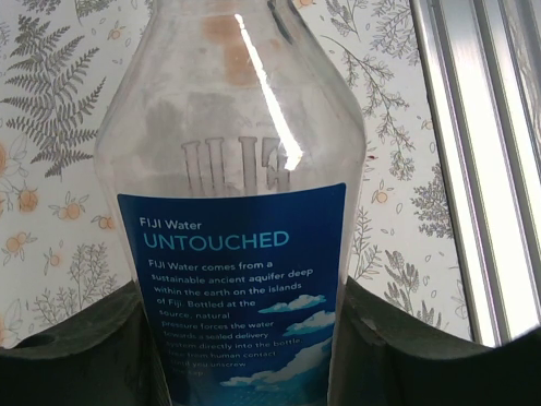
1. the spot at pixel 175,379 further from lens than the blue-labelled bottle at 238,164
yes
2. In this picture, how far from the camera is the spot at pixel 47,83?
~0.363 meters
3. Report the depth value at the spot at pixel 25,224.
~0.346 meters
4. How far is the blue-labelled bottle at 238,164 from the spot at pixel 47,83?
~0.362 meters
5. The spot at pixel 291,162 — depth?
~0.073 meters
6. 0.1 meters — is the spot at pixel 508,267 closer than that to the camera?
no
7. Say the depth of the spot at pixel 513,267.
~0.301 meters
8. The spot at pixel 250,78 is how far from the camera?
~0.073 meters
